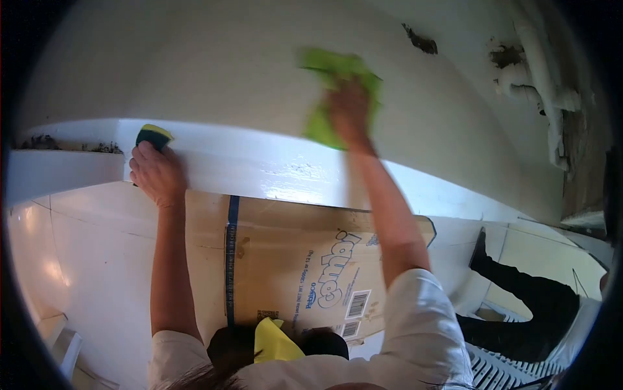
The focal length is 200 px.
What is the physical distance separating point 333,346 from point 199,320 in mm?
426

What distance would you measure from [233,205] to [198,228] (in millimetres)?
129

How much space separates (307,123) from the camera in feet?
1.165

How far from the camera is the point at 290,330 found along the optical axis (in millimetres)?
525

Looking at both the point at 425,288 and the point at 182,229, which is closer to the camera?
the point at 425,288

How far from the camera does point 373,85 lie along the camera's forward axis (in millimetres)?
375

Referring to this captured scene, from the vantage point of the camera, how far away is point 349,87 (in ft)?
1.153

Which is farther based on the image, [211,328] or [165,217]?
[211,328]

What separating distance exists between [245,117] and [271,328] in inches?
20.02

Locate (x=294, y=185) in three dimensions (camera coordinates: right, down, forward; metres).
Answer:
(-0.037, -0.020, 0.370)

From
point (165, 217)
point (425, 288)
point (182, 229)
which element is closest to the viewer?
point (425, 288)

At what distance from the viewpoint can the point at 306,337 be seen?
1.769ft

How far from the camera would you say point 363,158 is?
35.9 centimetres

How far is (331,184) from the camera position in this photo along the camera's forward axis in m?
0.398

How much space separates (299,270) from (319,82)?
438 mm

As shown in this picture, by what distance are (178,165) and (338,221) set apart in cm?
37.1

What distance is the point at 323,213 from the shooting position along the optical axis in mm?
467

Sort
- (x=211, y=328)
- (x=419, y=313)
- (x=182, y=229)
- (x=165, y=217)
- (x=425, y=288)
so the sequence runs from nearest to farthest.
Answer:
1. (x=419, y=313)
2. (x=425, y=288)
3. (x=165, y=217)
4. (x=182, y=229)
5. (x=211, y=328)

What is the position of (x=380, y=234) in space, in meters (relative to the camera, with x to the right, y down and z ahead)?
(0.113, 0.065, 0.326)

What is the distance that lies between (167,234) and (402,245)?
0.363 m

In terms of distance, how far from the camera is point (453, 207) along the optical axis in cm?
57.7

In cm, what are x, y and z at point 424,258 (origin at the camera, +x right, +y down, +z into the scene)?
(16.8, 9.4, 26.1)
